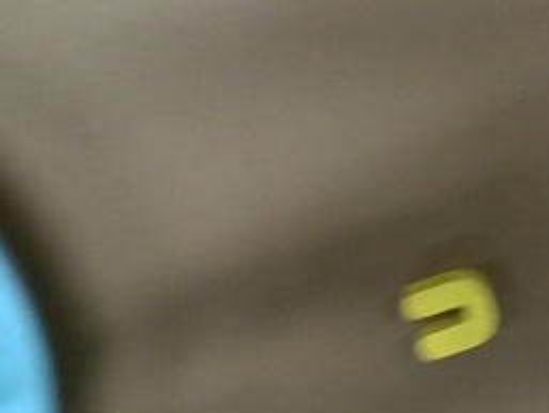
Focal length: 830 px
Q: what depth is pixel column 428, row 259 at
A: 9.7 inches
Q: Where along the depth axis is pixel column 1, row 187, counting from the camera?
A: 9.8 inches
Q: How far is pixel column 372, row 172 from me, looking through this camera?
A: 9.3 inches
